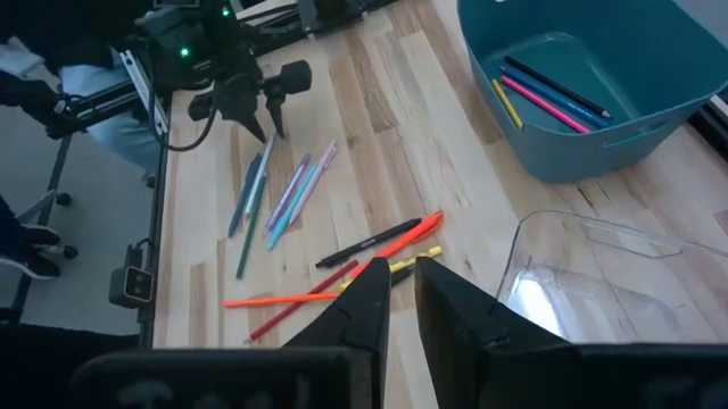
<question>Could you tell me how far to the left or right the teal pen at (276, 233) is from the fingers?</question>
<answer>Roughly 0.132 m left for the teal pen at (276, 233).</answer>
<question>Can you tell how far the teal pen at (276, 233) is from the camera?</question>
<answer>Roughly 0.507 m.</answer>
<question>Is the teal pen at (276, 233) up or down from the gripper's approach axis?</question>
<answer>For pointing at the teal pen at (276, 233), the required vertical shift in gripper coordinates is down.</answer>
